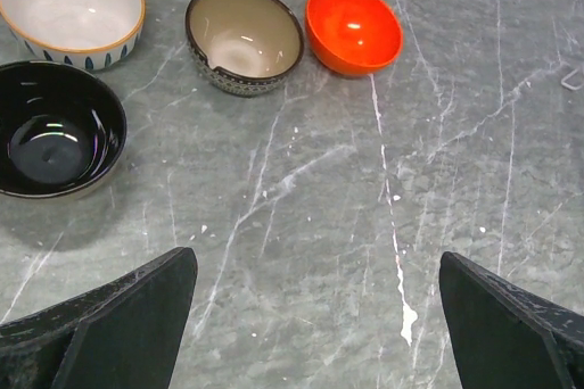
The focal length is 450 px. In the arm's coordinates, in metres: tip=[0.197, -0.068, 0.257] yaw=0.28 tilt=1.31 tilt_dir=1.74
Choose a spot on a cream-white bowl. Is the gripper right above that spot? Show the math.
Cream-white bowl: at (72, 5)
Where the gripper would land: (211, 342)
Offset right in the image ~ -0.160 m
Offset up in the image ~ 0.287 m
Image right, in the arm's axes = (cos(yaw), sin(yaw)) = (cos(0.28), sin(0.28)) = (0.961, 0.276)
Image up, in the arm's axes = (-sin(yaw), cos(yaw)) = (-0.276, 0.961)
Move = offset right * image right + offset up * image up = -0.160 * (0.961, 0.276) + 0.287 * (-0.276, 0.961) = (-0.233, 0.232) m
Target = tip + move = (0.197, -0.068) + (-0.233, 0.232) = (-0.036, 0.164) m
Length of the move = sqrt((-0.233)**2 + 0.232**2) = 0.329 m
Lined up (within 0.02 m)? 0.329 >= 0.02, so no
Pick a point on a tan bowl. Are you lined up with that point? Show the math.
Tan bowl: at (244, 35)
Where the gripper would land: (211, 342)
Offset right in the image ~ -0.002 m
Offset up in the image ~ 0.300 m
Image right, in the arm's axes = (cos(yaw), sin(yaw)) = (cos(0.28), sin(0.28)) = (0.961, 0.276)
Image up, in the arm's axes = (-sin(yaw), cos(yaw)) = (-0.276, 0.961)
Move = offset right * image right + offset up * image up = -0.002 * (0.961, 0.276) + 0.300 * (-0.276, 0.961) = (-0.085, 0.288) m
Target = tip + move = (0.197, -0.068) + (-0.085, 0.288) = (0.112, 0.220) m
Length of the move = sqrt((-0.085)**2 + 0.288**2) = 0.300 m
Lined up (within 0.02 m)? 0.300 >= 0.02, so no
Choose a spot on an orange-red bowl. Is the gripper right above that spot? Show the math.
Orange-red bowl: at (352, 27)
Where the gripper would land: (211, 342)
Offset right in the image ~ 0.118 m
Offset up in the image ~ 0.349 m
Image right, in the arm's axes = (cos(yaw), sin(yaw)) = (cos(0.28), sin(0.28)) = (0.961, 0.276)
Image up, in the arm's axes = (-sin(yaw), cos(yaw)) = (-0.276, 0.961)
Move = offset right * image right + offset up * image up = 0.118 * (0.961, 0.276) + 0.349 * (-0.276, 0.961) = (0.017, 0.368) m
Target = tip + move = (0.197, -0.068) + (0.017, 0.368) = (0.214, 0.300) m
Length of the move = sqrt(0.017**2 + 0.368**2) = 0.368 m
Lined up (within 0.02 m)? 0.368 >= 0.02, so no
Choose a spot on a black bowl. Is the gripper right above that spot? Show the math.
Black bowl: at (41, 126)
Where the gripper would land: (211, 342)
Offset right in the image ~ -0.155 m
Offset up in the image ~ 0.156 m
Image right, in the arm's axes = (cos(yaw), sin(yaw)) = (cos(0.28), sin(0.28)) = (0.961, 0.276)
Image up, in the arm's axes = (-sin(yaw), cos(yaw)) = (-0.276, 0.961)
Move = offset right * image right + offset up * image up = -0.155 * (0.961, 0.276) + 0.156 * (-0.276, 0.961) = (-0.192, 0.107) m
Target = tip + move = (0.197, -0.068) + (-0.192, 0.107) = (0.005, 0.039) m
Length of the move = sqrt((-0.192)**2 + 0.107**2) = 0.220 m
Lined up (within 0.02 m)? 0.220 >= 0.02, so no
